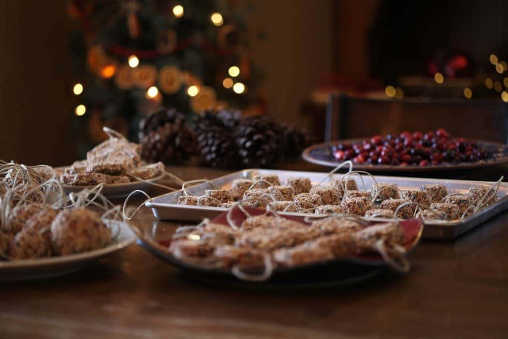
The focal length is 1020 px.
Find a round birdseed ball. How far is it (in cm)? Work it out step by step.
Location: (79, 232)
Edges: (51, 233), (110, 231)
Span in pixels = √((110 − 51)² + (233 − 231)²) = 59 px
Actual span ≈ 6.2 cm
Depth = focal length × actual span / span in pixels = 1020 × 6.2 / 59 = 107.2 cm
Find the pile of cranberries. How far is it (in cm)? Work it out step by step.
Location: (411, 149)
Edges: (333, 151), (487, 152)
Span in pixels = √((487 − 333)² + (152 − 151)²) = 154 px
Actual span ≈ 23.8 cm
Depth = focal length × actual span / span in pixels = 1020 × 23.8 / 154 = 157.6 cm
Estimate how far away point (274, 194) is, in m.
1.29
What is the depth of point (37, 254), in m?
1.06
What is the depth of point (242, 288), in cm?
104.4
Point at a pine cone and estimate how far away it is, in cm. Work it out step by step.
Location: (168, 144)
Edges: (141, 151), (194, 136)
Span in pixels = √((194 − 141)² + (151 − 136)²) = 55 px
Actual span ≈ 9.5 cm
Depth = focal length × actual span / span in pixels = 1020 × 9.5 / 55 = 176.2 cm
